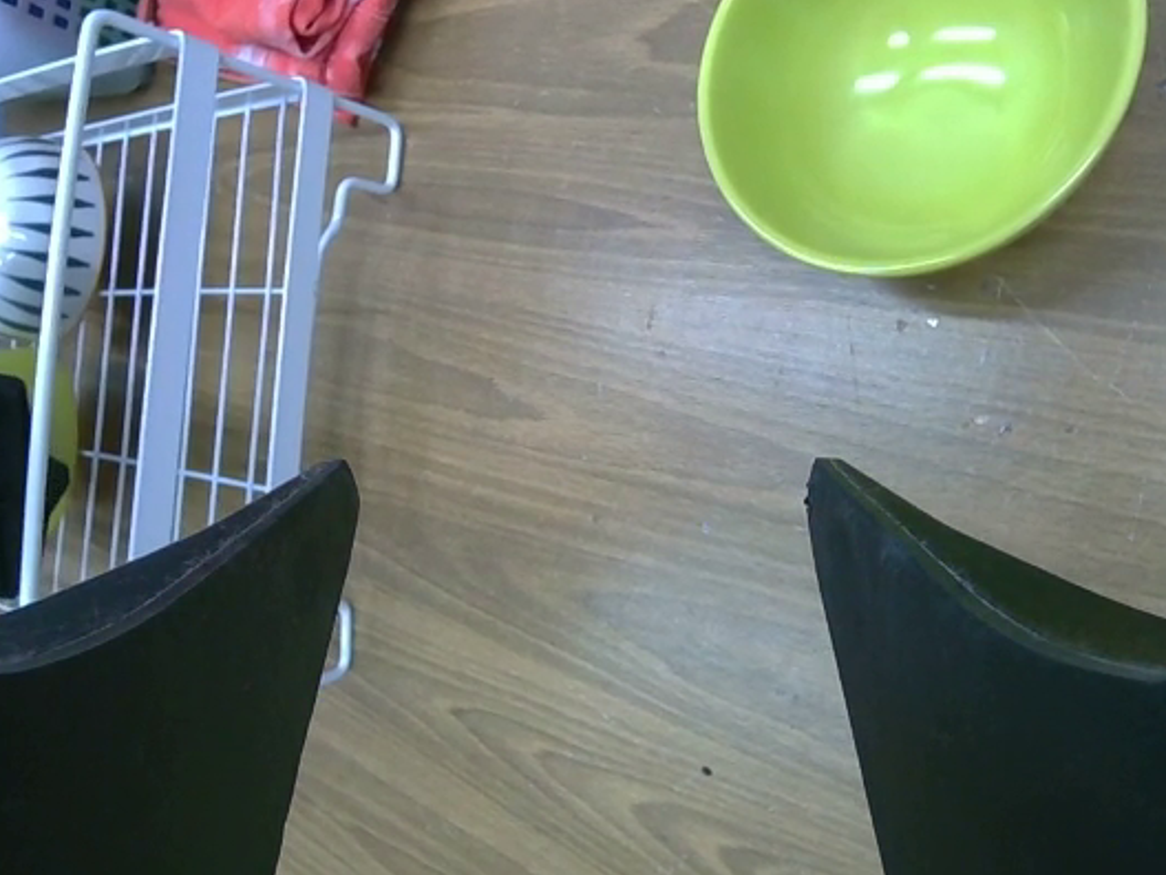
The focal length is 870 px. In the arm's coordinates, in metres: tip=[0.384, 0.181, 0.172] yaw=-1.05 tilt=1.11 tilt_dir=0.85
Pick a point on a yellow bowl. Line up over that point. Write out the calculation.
Yellow bowl: pixel (924, 58)
Spot straight below the gripper: (856, 483)
Gap right in the picture ≈ 0.038 m
Gap up in the picture ≈ 0.116 m
Picture right, in the arm's axes = (cos(yaw), sin(yaw)) = (cos(-1.05), sin(-1.05)) = (0.498, -0.867)
Picture up, in the arm's axes = (-sin(yaw), cos(yaw)) = (0.867, 0.498)
Move = gap right × picture right + gap up × picture up = 0.038 × (0.498, -0.867) + 0.116 × (0.867, 0.498) = (0.119, 0.025) m
Target = tip + move = (0.384, 0.181) + (0.119, 0.025) = (0.503, 0.206) m
Length of the move = √(0.119² + 0.025²) = 0.122 m
Lined up before moving (within 0.02 m)? 0.122 ≥ 0.02, so no
